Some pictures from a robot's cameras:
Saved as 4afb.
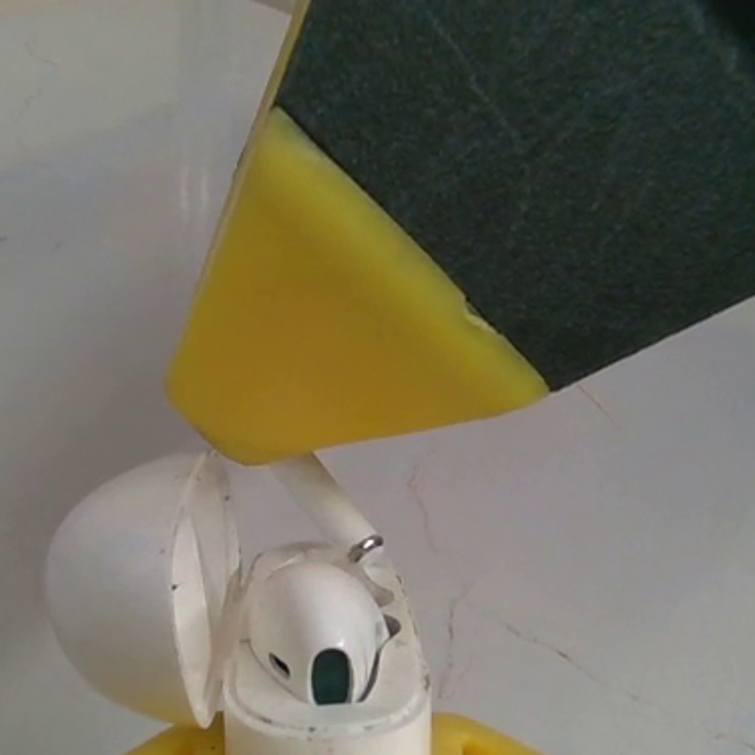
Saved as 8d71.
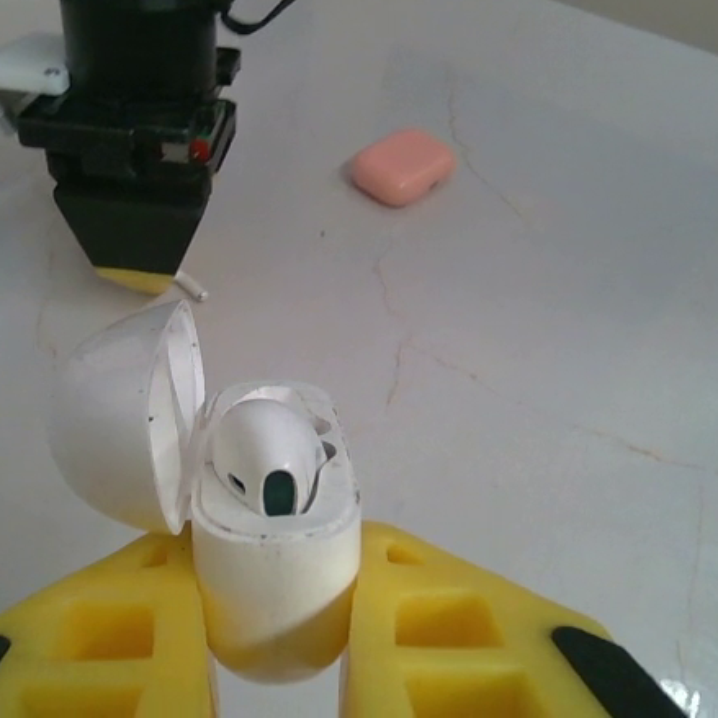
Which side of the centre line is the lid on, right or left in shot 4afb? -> Left
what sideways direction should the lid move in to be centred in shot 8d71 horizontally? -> Right
